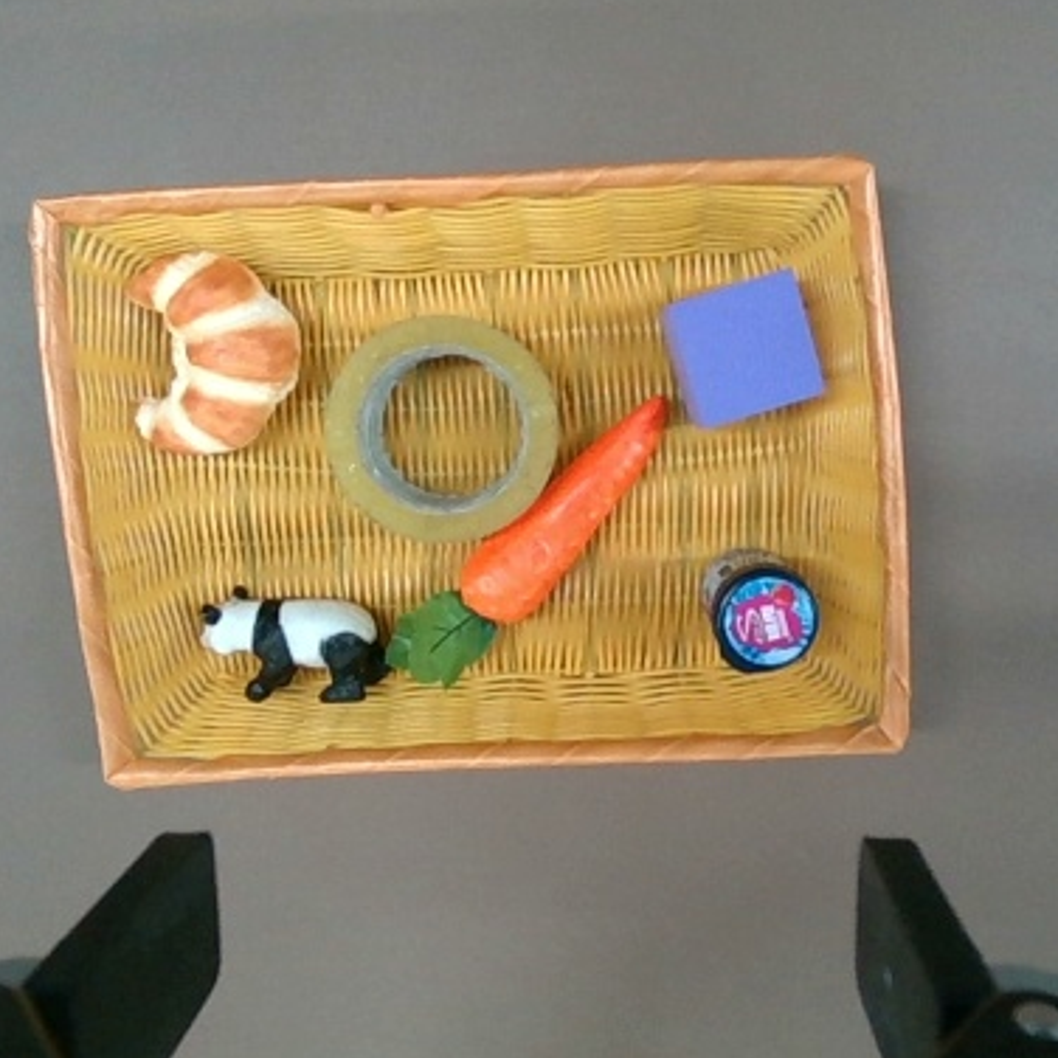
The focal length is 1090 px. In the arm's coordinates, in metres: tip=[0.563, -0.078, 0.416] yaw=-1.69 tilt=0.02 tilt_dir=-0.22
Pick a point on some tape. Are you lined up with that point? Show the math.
Tape: pixel (445, 510)
Spot straight below the gripper: (585, 557)
Error right in the picture ≈ -0.067 m
Error up in the picture ≈ 0.029 m
Picture right, in the arm's axes = (cos(yaw), sin(yaw)) = (cos(-1.69), sin(-1.69)) = (-0.119, -0.993)
Picture up, in the arm's axes = (-sin(yaw), cos(yaw)) = (0.993, -0.119)
Move = error right * picture right + error up * picture up = -0.067 * (-0.119, -0.993) + 0.029 * (0.993, -0.119) = (0.037, 0.063) m
New position = tip + move = (0.563, -0.078) + (0.037, 0.063) = (0.600, -0.015) m
Distance to move = sqrt(0.037^2 + 0.063^2) = 0.073 m
Lined up (within 0.02 m)? 0.073 >= 0.02, so no
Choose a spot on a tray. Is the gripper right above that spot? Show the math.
Tray: pixel (626, 277)
Spot straight below the gripper: (585, 557)
Error right in the picture ≈ 0.024 m
Error up in the picture ≈ 0.146 m
Picture right, in the arm's axes = (cos(yaw), sin(yaw)) = (cos(-1.69), sin(-1.69)) = (-0.119, -0.993)
Picture up, in the arm's axes = (-sin(yaw), cos(yaw)) = (0.993, -0.119)
Move = error right * picture right + error up * picture up = 0.024 * (-0.119, -0.993) + 0.146 * (0.993, -0.119) = (0.142, -0.041) m
New position = tip + move = (0.563, -0.078) + (0.142, -0.041) = (0.705, -0.119) m
Distance to move = sqrt(0.142^2 + (-0.041)^2) = 0.148 m
Lined up (within 0.02 m)? 0.148 >= 0.02, so no
